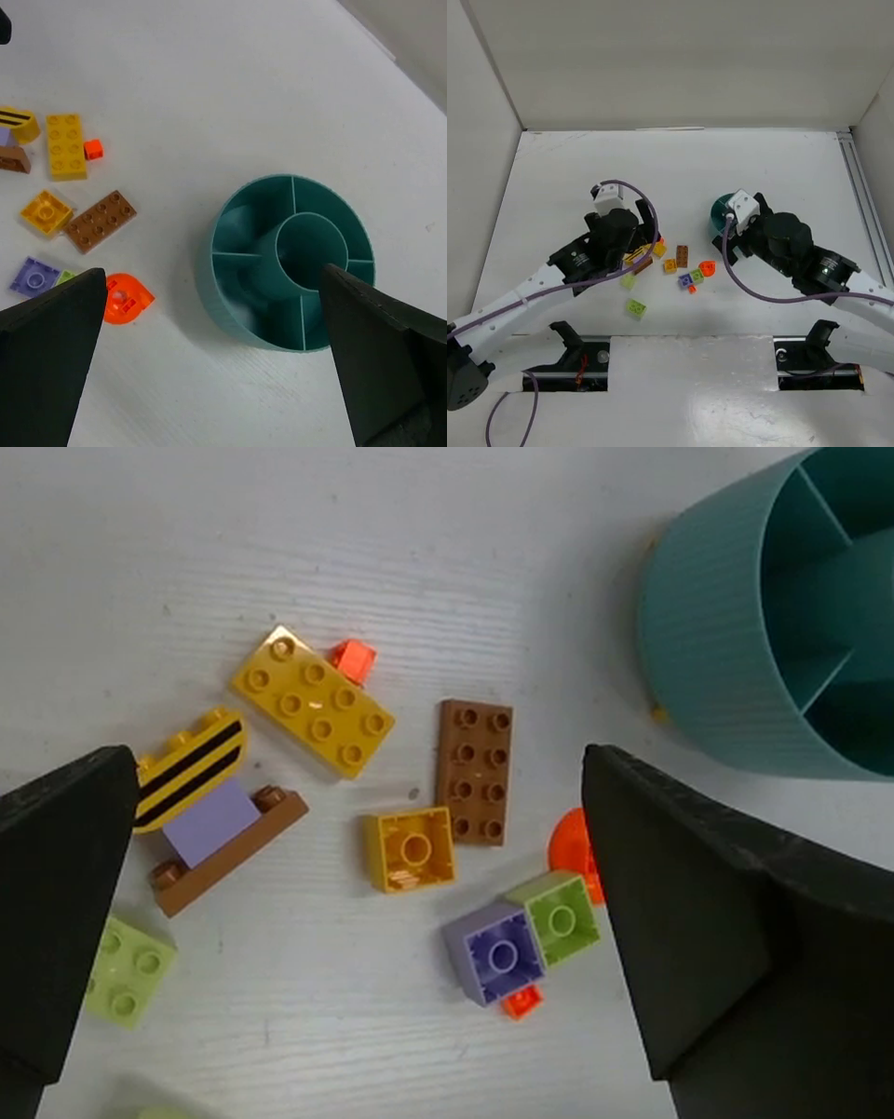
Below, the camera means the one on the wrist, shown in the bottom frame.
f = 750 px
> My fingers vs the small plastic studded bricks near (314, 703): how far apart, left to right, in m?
left by 0.022 meters
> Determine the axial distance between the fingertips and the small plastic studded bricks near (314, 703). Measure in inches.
~4.0 inches
